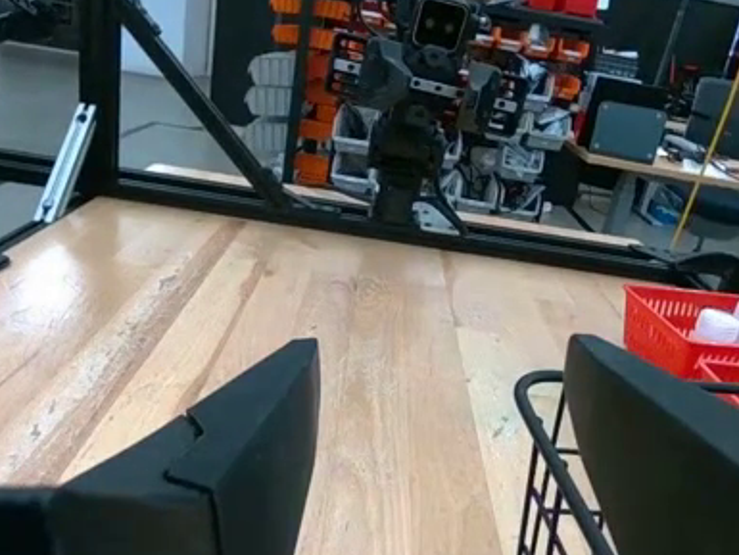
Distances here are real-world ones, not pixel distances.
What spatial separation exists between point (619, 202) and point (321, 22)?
1439mm

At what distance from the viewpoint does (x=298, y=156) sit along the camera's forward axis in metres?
2.818

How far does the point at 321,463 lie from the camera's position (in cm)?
36.8

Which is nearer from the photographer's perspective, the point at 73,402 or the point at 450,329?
the point at 73,402

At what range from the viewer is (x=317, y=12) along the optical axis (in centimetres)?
248.4

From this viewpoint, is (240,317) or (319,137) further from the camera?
(319,137)

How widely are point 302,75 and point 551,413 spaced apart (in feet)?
7.925

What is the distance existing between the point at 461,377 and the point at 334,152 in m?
2.020

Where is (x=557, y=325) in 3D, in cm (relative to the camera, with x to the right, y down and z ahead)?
(18.3, 4.6, 59.8)

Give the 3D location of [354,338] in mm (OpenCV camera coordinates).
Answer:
(-12, 50, 513)

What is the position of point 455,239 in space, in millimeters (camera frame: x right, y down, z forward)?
(106, -47, 752)

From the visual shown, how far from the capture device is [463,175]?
2.407 metres

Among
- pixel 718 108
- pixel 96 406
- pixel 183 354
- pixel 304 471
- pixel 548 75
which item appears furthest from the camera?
pixel 718 108

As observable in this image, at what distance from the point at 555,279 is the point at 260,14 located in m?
3.634

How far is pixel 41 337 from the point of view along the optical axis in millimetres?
447

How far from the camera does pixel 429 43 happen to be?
563 millimetres

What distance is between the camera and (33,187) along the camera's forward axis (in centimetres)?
75.8

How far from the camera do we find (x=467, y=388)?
47.0cm

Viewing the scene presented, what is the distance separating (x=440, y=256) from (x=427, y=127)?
0.495 ft

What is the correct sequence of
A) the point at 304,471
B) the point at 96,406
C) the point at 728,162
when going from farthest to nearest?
the point at 728,162 > the point at 96,406 > the point at 304,471

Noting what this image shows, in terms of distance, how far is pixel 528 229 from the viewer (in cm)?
86.1

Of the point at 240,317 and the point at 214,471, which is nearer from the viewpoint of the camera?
the point at 214,471

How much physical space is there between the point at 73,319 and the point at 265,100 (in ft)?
7.876
